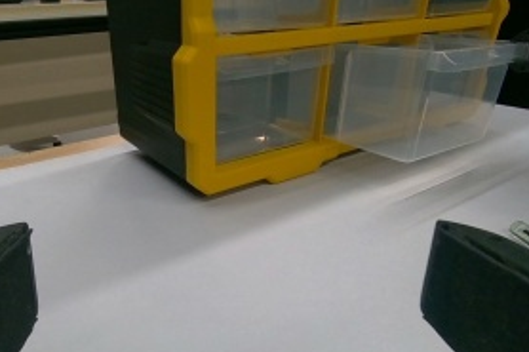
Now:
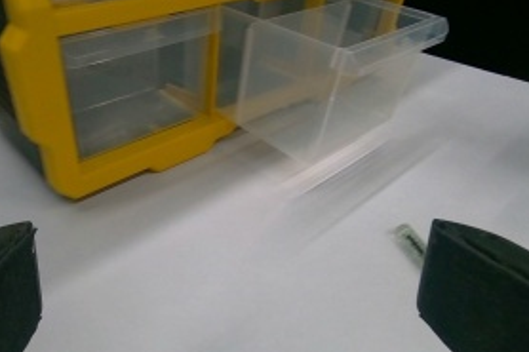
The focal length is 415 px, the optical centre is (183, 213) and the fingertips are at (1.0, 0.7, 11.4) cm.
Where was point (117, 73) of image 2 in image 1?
[239, 107]
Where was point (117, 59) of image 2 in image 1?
[252, 79]
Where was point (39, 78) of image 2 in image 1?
[199, 85]
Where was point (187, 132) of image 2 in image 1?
[299, 150]
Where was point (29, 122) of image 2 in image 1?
[183, 123]
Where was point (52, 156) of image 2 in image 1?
[196, 154]
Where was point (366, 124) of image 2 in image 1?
[461, 141]
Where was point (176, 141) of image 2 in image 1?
[290, 157]
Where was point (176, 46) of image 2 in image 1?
[290, 81]
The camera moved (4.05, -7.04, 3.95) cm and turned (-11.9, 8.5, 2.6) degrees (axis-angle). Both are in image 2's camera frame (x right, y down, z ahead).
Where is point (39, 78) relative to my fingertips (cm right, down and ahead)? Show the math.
In image 1: (199, 85)
Lens distortion: small
With the camera's turn undone = (199, 85) rotated by (11.9, -8.5, -2.6) degrees = (127, -18)
Disparity in y = -18 − 78 = -96 px
Pixels from centre = -18 − 213 = -231 px
Depth = (focal length × move down − pixels from centre × move ahead) ÷ disparity = (415 × (-7.04) − (-231) × 3.95) ÷ (-96) = (-2921.6 − (-912.45)) ÷ (-96) = -2009.15 ÷ (-96) = 20.9 cm
Right of the camera = (x − centre x) × depth ÷ focal length = (39 − 183) × 20.9 ÷ 415 = -7.3 cm
Down from the camera = (y − centre y) × depth ÷ focal length = (78 − 213) × 20.9 ÷ 415 = -6.8 cm
Offset = (right, down, depth) − fingertips = (-7.3, -6.8, 20.9) − (1.0, 0.7, 11.4) = (-8.3, -7.5, 9.5) cm
Between the fingers? no
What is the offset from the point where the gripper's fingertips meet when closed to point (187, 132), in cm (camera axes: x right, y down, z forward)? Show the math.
In image 1: (299, 150)
Lens distortion: small
With the camera's turn undone = (299, 150) rotated by (11.9, -8.5, -2.6) degrees = (234, 57)
Disparity in y = 57 − 132 = -75 px
Pixels from centre = 57 − 213 = -156 px
Depth = (focal length × move down − pixels from centre × move ahead) ÷ disparity = (415 × (-7.04) − (-156) × 3.95) ÷ (-75) = (-2921.6 − (-616.2)) ÷ (-75) = -2305.4 ÷ (-75) = 30.7 cm
Right of the camera = (x − centre x) × depth ÷ focal length = (187 − 183) × 30.7 ÷ 415 = 0.3 cm
Down from the camera = (y − centre y) × depth ÷ focal length = (132 − 213) × 30.7 ÷ 415 = -6.0 cm
Offset = (right, down, depth) − fingertips = (0.3, -6.0, 30.7) − (1.0, 0.7, 11.4) = (-0.7, -6.7, 19.3) cm
Between the fingers? no
